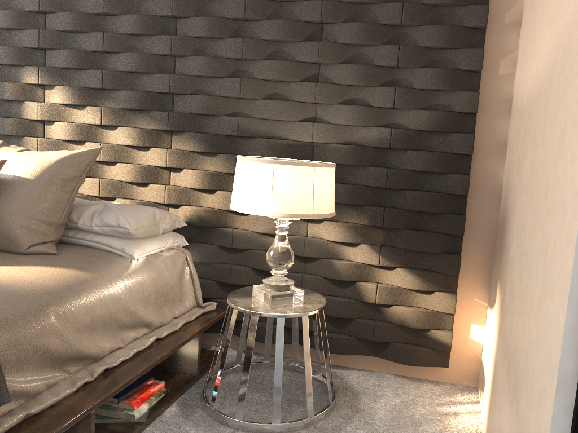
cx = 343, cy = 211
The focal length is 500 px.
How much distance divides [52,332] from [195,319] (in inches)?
34.3

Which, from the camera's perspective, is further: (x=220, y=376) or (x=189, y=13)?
(x=189, y=13)

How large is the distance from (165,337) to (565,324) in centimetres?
177

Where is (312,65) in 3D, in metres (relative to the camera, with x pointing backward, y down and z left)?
(-2.53, -0.75, 0.16)

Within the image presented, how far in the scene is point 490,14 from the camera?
7.87ft

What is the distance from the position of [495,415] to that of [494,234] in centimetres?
92

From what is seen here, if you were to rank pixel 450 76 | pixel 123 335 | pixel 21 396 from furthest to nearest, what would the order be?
1. pixel 450 76
2. pixel 123 335
3. pixel 21 396

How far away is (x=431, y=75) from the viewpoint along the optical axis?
2.39 meters

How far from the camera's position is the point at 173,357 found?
2407 millimetres

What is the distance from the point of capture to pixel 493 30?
2401mm

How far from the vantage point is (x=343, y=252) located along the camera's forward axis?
8.51 ft

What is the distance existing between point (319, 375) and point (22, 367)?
1341mm

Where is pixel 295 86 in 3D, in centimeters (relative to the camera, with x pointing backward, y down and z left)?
(-254, -64, 25)

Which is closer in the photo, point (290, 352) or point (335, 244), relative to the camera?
point (335, 244)

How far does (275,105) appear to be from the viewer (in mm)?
2539

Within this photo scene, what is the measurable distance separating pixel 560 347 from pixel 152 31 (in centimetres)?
250

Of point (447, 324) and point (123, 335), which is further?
point (447, 324)

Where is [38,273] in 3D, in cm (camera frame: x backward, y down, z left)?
(-187, 23, 115)

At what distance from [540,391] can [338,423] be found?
115 cm

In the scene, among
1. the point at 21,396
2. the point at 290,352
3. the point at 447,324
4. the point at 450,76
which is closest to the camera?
the point at 21,396

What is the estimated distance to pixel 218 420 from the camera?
206cm

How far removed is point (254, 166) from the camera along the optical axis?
199cm

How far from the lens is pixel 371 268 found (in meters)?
2.57
